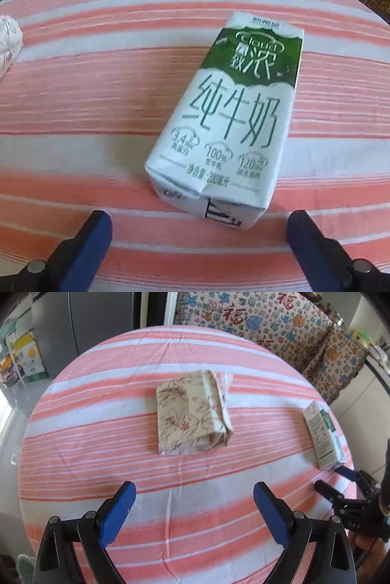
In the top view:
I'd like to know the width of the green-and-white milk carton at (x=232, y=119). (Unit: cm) Around 5.2 cm across.
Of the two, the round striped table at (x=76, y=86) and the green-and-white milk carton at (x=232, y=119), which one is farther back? It's the round striped table.
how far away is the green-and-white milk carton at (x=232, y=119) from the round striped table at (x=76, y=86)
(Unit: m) 0.131 m or so.
